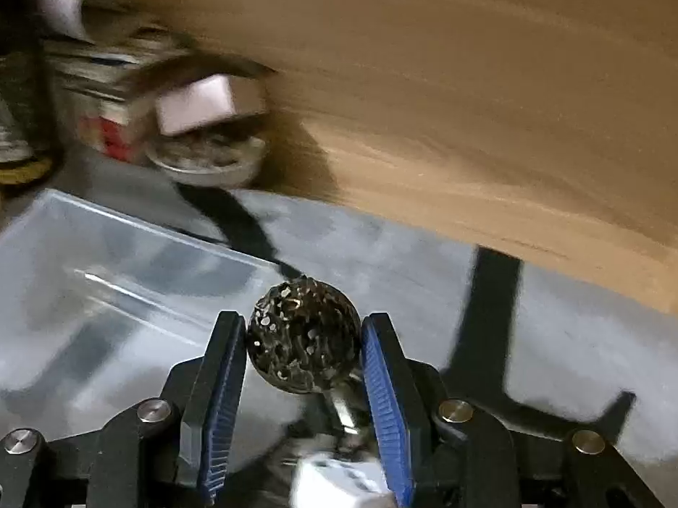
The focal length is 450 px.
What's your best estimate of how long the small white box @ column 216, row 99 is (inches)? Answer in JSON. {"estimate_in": 3.9}
